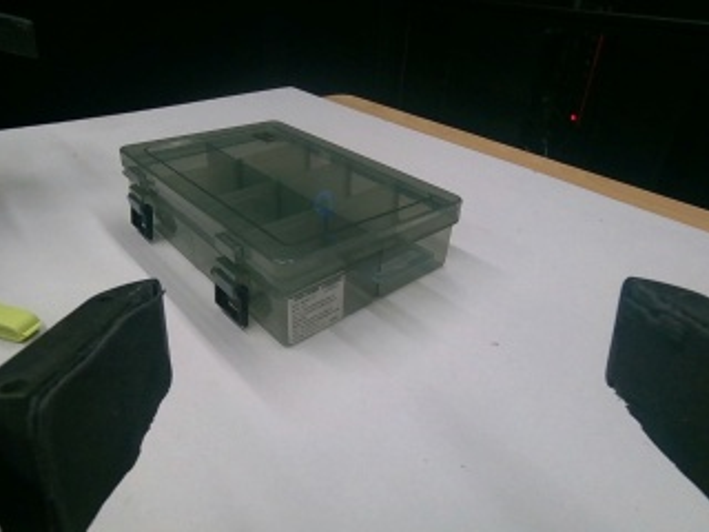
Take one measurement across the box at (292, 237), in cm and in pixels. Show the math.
Actual span ≈ 19.4 cm
Edge pixels: (125, 168), (403, 283)
Apparent span = √((403 - 125)² + (283 - 168)²) = 301 px
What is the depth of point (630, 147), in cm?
158.8
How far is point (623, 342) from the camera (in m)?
0.084
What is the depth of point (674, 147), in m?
1.418
